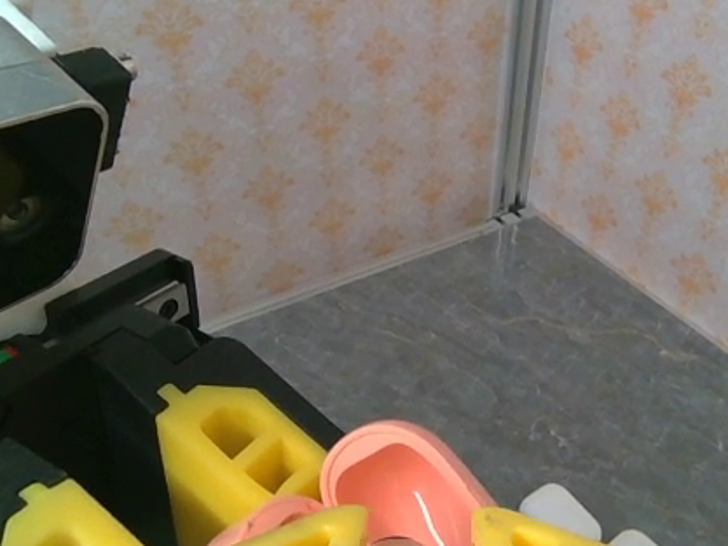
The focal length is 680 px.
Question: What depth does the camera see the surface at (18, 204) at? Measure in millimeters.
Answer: approx. 102 millimeters

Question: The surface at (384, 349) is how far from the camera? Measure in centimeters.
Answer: approx. 68.0 centimeters

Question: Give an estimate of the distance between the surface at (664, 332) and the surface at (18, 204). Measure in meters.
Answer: approx. 0.687 meters

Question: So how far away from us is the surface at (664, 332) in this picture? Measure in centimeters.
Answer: approx. 68.3 centimeters

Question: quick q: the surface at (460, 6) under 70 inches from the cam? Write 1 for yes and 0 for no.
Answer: 1

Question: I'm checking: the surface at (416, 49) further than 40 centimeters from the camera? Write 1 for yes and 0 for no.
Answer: 1

